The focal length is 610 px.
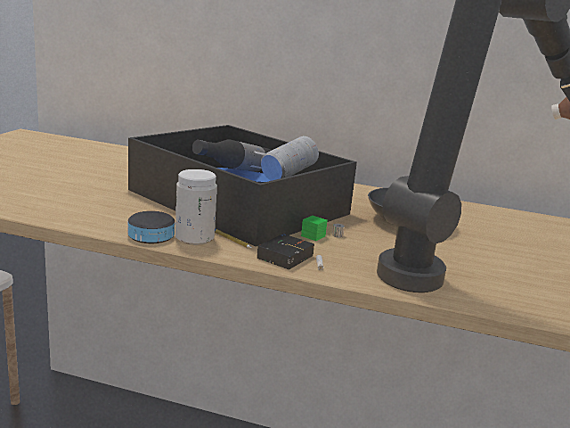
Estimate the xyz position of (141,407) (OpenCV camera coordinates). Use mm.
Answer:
(-483, 651, 2063)

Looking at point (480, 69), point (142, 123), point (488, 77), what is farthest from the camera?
point (142, 123)

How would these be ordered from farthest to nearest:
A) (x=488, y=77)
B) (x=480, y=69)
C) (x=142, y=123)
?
1. (x=142, y=123)
2. (x=488, y=77)
3. (x=480, y=69)

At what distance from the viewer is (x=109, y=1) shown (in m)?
1.727

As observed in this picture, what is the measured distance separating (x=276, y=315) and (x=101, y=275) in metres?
0.607

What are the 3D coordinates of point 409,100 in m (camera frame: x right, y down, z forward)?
(0.320, -0.293, 1.584)

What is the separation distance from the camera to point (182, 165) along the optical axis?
123.7 centimetres

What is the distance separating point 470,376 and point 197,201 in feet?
3.576

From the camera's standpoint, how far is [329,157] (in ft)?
4.447

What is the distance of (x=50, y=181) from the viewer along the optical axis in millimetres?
1391

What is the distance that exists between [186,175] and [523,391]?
1.212m

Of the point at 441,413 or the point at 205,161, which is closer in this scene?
the point at 205,161

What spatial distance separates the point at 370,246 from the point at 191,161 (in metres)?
0.387

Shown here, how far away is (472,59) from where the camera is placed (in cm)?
93.3

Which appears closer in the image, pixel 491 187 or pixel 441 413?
pixel 491 187

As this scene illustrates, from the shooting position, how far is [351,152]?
166.8 centimetres

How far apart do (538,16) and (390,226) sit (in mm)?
493

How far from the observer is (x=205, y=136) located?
150.1cm

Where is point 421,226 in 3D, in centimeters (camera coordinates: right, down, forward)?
(21.7, 1.9, 97.5)

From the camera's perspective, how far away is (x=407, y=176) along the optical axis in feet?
3.423

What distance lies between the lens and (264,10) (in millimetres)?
1616

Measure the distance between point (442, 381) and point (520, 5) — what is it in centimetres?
113.6
